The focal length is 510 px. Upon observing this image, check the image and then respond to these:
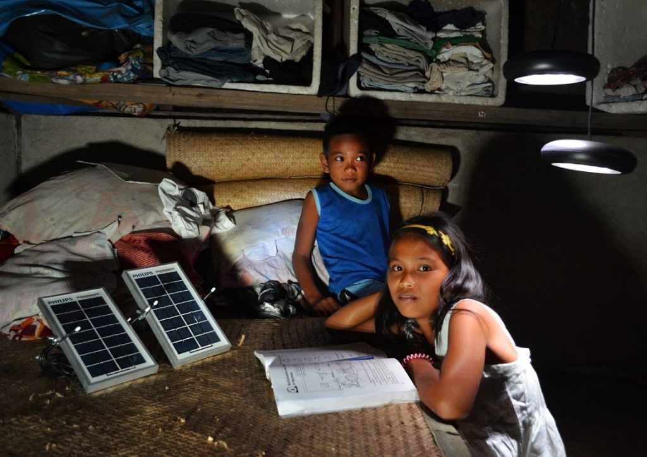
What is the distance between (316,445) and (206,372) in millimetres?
498

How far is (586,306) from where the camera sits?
3338 millimetres

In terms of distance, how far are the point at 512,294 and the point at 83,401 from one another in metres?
2.68

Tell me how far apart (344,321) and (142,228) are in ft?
3.30

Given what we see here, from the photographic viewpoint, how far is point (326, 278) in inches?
100

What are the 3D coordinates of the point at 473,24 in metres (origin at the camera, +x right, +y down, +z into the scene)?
(0.80, -1.09, 2.73)

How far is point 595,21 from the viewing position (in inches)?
112

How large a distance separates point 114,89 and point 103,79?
0.23 ft

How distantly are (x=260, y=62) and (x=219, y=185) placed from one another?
2.17ft

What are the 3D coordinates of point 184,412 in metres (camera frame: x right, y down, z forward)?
(-0.35, 0.47, 1.30)

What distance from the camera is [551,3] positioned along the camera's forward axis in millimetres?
3166

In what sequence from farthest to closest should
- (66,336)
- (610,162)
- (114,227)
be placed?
1. (114,227)
2. (610,162)
3. (66,336)

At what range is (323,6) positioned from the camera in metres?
2.72

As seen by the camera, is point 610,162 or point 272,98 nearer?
point 610,162

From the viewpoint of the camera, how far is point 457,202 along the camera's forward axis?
3.22 metres

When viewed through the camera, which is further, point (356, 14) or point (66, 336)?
point (356, 14)

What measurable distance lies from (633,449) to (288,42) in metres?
2.63

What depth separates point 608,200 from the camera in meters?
3.29

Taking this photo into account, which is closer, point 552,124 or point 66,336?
point 66,336

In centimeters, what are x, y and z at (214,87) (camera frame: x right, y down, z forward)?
(-54, -69, 251)

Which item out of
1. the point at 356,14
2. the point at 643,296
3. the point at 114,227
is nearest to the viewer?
the point at 114,227

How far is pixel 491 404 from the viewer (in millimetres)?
1421

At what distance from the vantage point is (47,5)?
2170 millimetres
